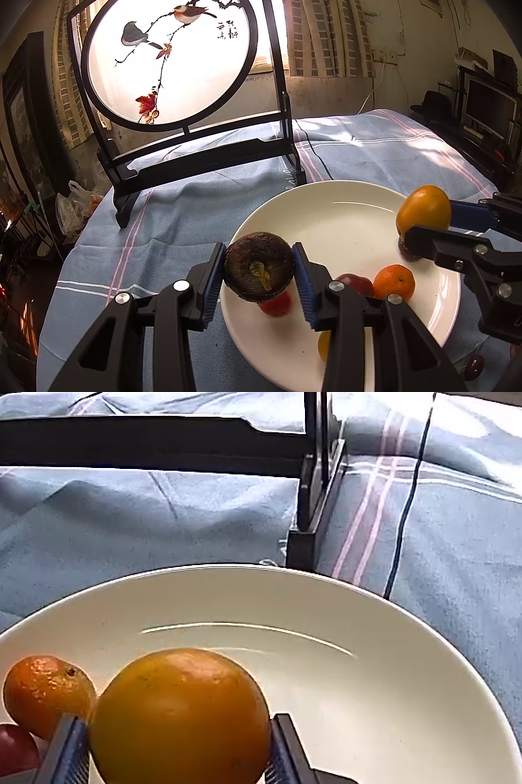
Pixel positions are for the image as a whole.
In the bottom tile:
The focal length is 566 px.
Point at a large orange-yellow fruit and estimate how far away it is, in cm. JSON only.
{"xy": [179, 733], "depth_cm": 10.8}
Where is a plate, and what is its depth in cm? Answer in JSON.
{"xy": [404, 697], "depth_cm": 23.1}
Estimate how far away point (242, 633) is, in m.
0.281
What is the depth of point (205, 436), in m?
0.387
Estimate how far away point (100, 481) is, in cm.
45.6
